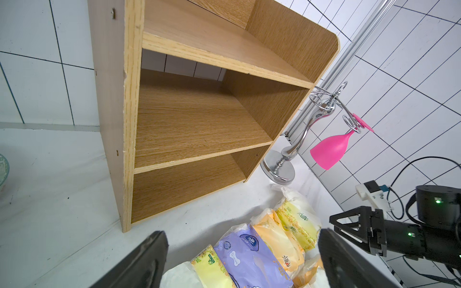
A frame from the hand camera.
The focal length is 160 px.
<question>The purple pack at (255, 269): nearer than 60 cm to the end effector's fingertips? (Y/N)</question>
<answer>Y</answer>
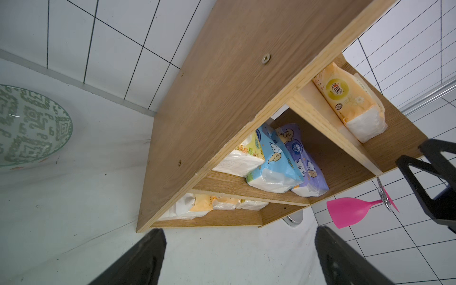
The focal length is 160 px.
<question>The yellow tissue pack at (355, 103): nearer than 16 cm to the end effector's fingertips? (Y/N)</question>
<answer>N</answer>
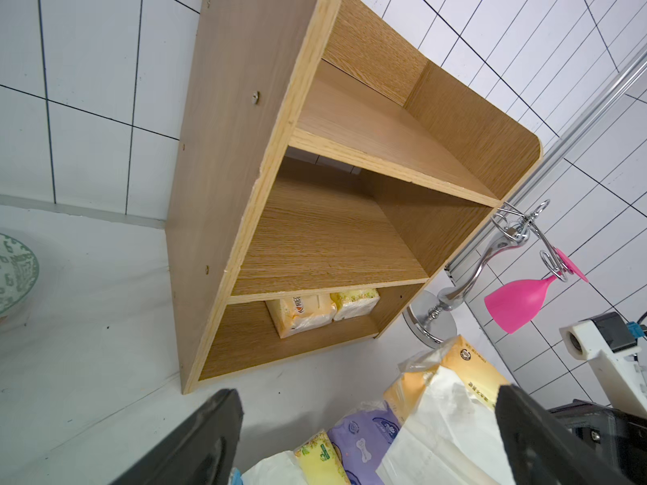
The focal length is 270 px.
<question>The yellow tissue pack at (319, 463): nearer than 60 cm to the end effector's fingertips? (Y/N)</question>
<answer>Y</answer>
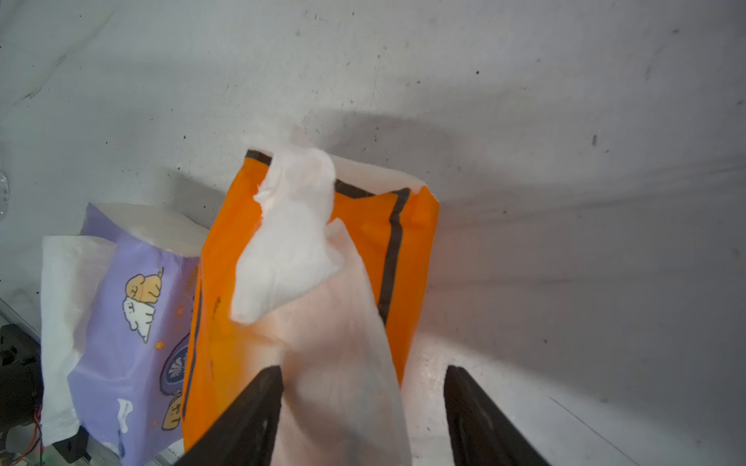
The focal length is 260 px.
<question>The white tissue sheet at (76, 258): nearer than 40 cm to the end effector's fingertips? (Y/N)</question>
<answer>Y</answer>
